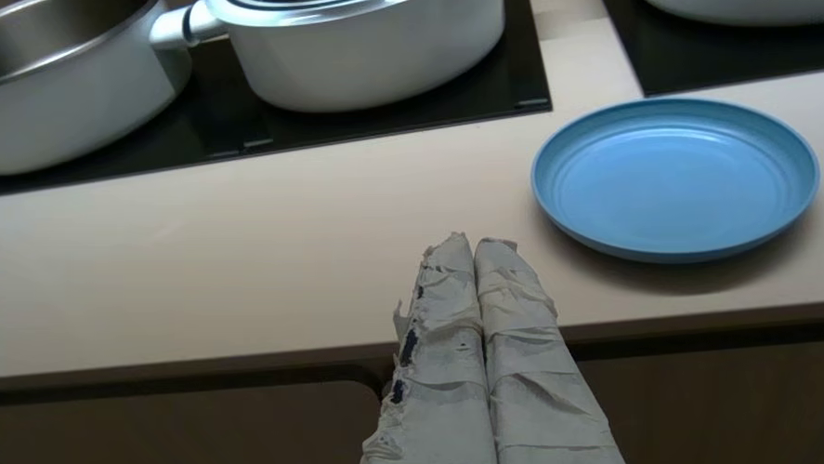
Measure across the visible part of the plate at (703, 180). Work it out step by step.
True size ≈ 19.6 cm
Endpoints: (530, 180), (819, 180)
Apparent size = 819 - 530 = 289 px
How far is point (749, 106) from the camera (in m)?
0.47
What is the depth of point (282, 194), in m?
0.57
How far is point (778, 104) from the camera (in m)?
0.51
